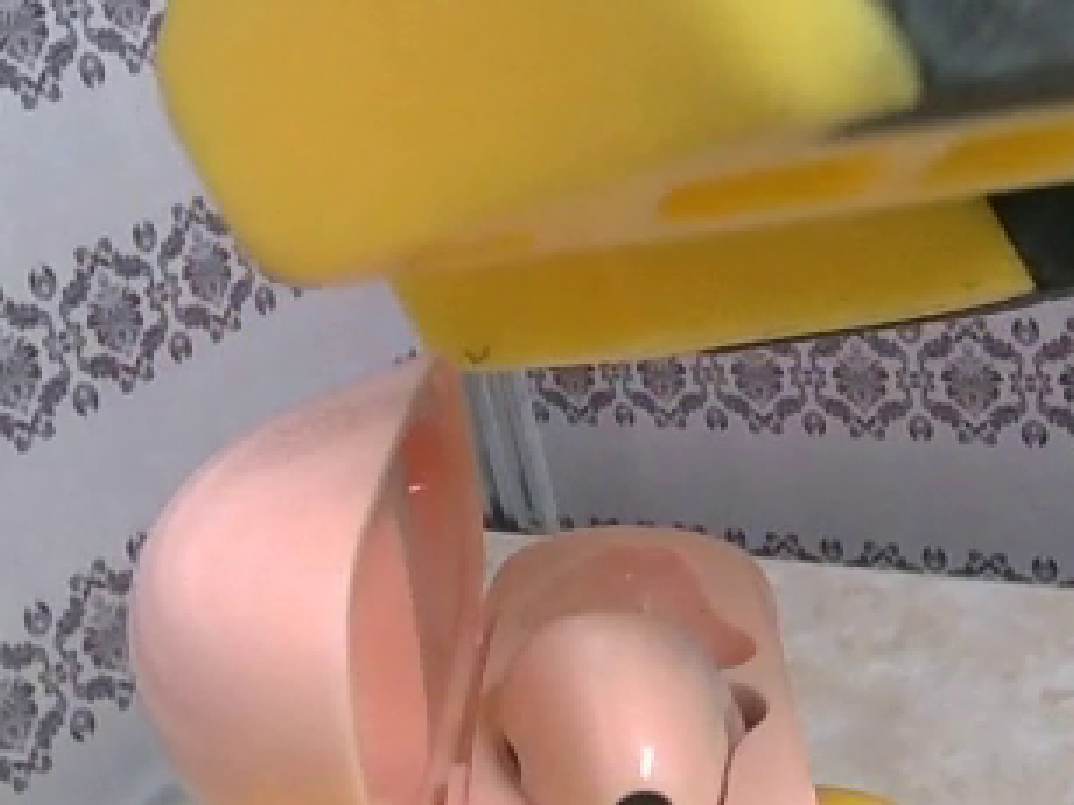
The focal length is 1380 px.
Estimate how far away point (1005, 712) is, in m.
0.566
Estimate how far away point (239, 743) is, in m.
0.067
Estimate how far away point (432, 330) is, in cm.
13.7
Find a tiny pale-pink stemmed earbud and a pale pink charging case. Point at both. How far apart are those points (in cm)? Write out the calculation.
Tiny pale-pink stemmed earbud: pixel (617, 715), depth ≈ 7.1 cm
Pale pink charging case: pixel (320, 638), depth ≈ 6.6 cm
Difference across the image ≈ 1.5 cm
Depth difference = 7.1 - 6.6 = 0.5 cm
Total distance = √(difference across the image² + depth difference²) = √(1.5² + 0.5²) = 1.6 cm
